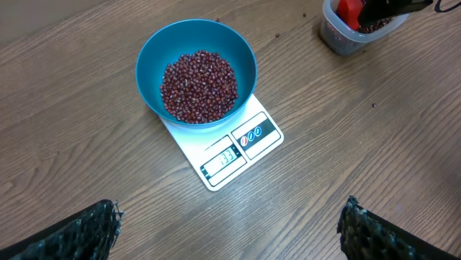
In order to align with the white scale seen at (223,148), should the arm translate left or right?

Left

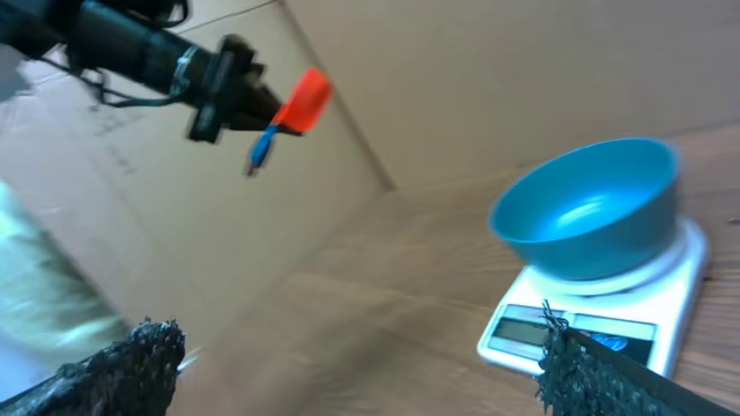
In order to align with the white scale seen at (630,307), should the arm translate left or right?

Right

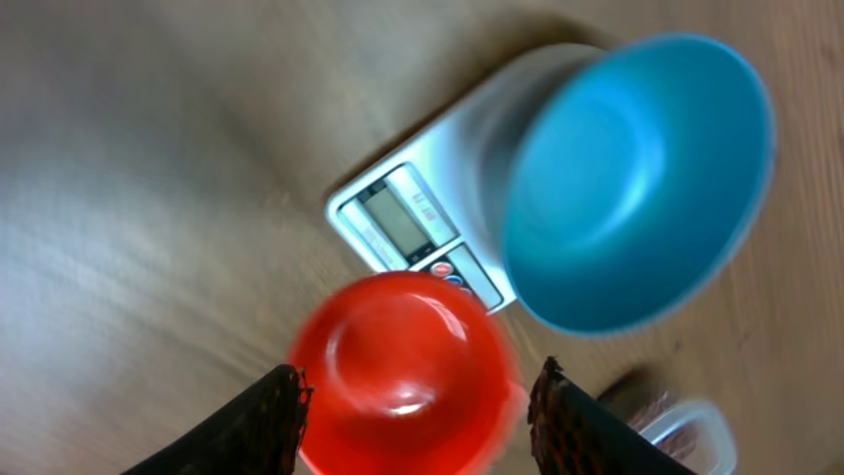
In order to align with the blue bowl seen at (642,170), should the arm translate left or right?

Right

